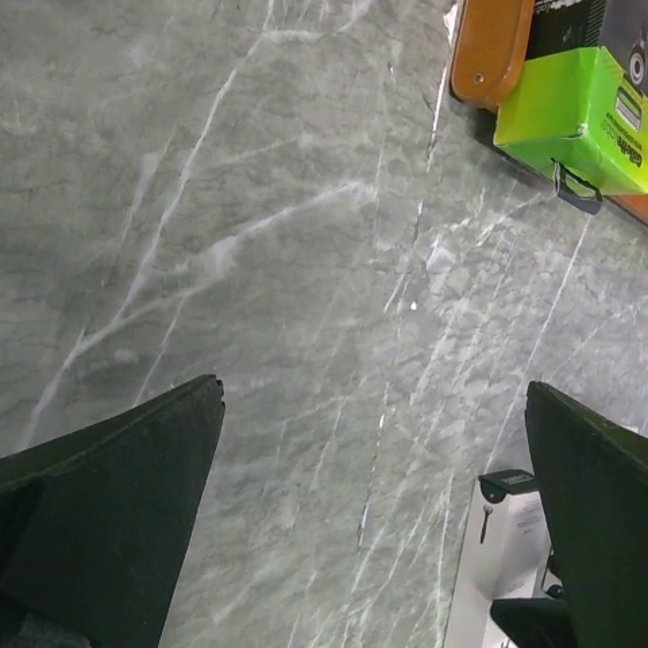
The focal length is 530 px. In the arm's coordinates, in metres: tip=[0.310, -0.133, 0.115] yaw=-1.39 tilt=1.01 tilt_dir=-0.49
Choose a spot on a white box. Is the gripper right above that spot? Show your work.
White box: pixel (505, 547)
Going straight down, the gripper lands at: (204, 339)
Offset right in the picture ≈ 0.192 m
Offset up in the picture ≈ -0.163 m
Picture right, in the arm's axes = (cos(yaw), sin(yaw)) = (cos(-1.39), sin(-1.39)) = (0.180, -0.984)
Picture up, in the arm's axes = (-sin(yaw), cos(yaw)) = (0.984, 0.180)
Move = offset right * picture right + offset up * picture up = 0.192 * (0.180, -0.984) + (-0.163) * (0.984, 0.180) = (-0.126, -0.218) m
Target = tip + move = (0.310, -0.133) + (-0.126, -0.218) = (0.184, -0.351) m
Distance to move = sqrt((-0.126)^2 + (-0.218)^2) = 0.252 m
Lined up (within 0.02 m)? 0.252 >= 0.02, so no
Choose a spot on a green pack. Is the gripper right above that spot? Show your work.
Green pack: pixel (582, 111)
Going straight down, the gripper lands at: (204, 339)
Offset right in the picture ≈ 0.158 m
Offset up in the picture ≈ 0.107 m
Picture right, in the arm's axes = (cos(yaw), sin(yaw)) = (cos(-1.39), sin(-1.39)) = (0.180, -0.984)
Picture up, in the arm's axes = (-sin(yaw), cos(yaw)) = (0.984, 0.180)
Move = offset right * picture right + offset up * picture up = 0.158 * (0.180, -0.984) + 0.107 * (0.984, 0.180) = (0.134, -0.136) m
Target = tip + move = (0.310, -0.133) + (0.134, -0.136) = (0.444, -0.269) m
Distance to move = sqrt(0.134^2 + (-0.136)^2) = 0.191 m
Lined up (within 0.02 m)? 0.191 >= 0.02, so no
